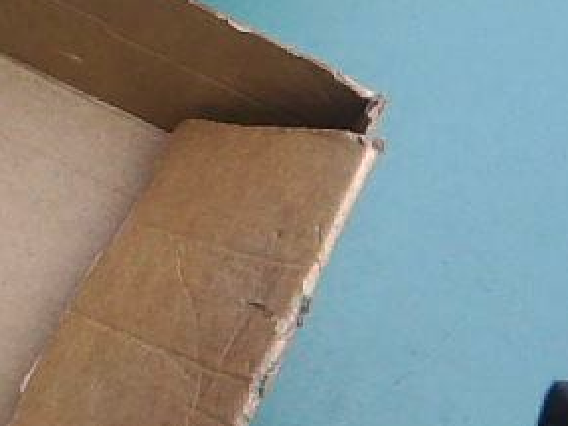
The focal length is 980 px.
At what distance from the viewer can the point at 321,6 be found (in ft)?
1.388

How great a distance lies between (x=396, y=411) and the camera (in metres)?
0.386

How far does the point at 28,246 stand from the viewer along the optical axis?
364 mm

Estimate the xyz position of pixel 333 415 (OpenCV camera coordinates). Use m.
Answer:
(0.019, 0.078, 0.382)

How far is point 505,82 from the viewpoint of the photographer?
425mm

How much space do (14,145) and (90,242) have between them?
4.9 centimetres

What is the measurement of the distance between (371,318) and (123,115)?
0.127 metres

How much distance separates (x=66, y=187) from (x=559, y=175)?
203 mm

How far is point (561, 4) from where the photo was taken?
1.435 ft

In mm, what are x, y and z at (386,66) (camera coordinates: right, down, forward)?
(44, -63, 420)

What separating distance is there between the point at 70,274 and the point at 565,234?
20.1cm

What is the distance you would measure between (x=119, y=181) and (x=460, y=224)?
0.140 meters

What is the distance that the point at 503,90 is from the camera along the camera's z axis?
424mm

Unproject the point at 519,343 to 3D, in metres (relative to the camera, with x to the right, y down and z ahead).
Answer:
(0.093, 0.052, 0.398)

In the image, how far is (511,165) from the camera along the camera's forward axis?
416mm

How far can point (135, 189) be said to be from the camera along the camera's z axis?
1.234 ft

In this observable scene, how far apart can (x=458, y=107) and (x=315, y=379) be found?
130 mm

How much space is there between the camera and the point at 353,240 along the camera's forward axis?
15.76 inches
